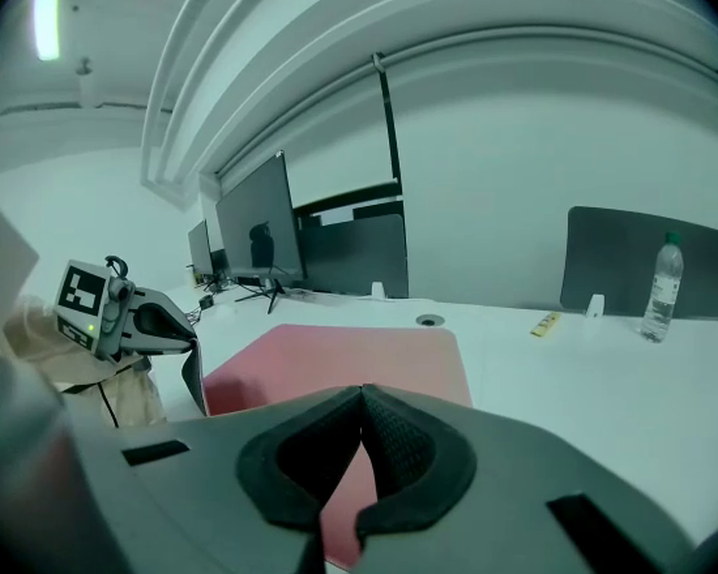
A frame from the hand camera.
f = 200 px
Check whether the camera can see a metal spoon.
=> no
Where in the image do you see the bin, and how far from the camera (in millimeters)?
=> The camera can't see the bin from here.
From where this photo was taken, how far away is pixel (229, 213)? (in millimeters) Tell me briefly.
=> The distance between the lens and pixel (229, 213) is 731mm.
